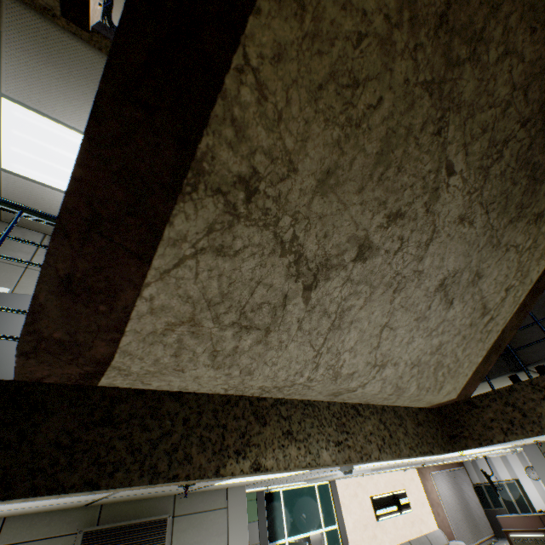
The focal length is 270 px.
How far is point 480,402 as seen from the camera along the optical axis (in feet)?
6.43

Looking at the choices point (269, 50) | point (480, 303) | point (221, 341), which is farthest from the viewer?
point (480, 303)

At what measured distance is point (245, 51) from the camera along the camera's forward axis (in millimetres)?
676

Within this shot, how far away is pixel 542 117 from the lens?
123 centimetres

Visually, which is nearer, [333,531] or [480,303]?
[480,303]

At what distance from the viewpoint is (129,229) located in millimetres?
717

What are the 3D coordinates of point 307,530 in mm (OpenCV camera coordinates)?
(1158, 8469, 8930)

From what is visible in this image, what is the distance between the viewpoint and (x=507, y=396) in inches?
73.0

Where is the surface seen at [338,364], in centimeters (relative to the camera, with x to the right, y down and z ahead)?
(31, 44, 129)

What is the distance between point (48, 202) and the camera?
3945mm

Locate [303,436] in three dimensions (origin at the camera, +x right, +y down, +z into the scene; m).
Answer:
(0.15, 0.81, 1.34)

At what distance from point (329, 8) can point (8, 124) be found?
4.14m

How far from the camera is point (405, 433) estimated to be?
1807mm

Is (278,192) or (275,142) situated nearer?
(275,142)

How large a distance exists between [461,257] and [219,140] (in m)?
1.30

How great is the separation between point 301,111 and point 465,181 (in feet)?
2.78

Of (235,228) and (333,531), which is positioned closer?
(235,228)

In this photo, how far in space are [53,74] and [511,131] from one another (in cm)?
400

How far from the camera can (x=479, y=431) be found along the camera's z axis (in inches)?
75.6

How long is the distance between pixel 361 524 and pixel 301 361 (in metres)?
13.0

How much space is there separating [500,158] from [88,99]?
3.86 m

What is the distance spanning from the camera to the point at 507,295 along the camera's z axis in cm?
173

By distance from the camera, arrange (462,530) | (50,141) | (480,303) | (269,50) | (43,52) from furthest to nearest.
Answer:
(462,530)
(50,141)
(43,52)
(480,303)
(269,50)
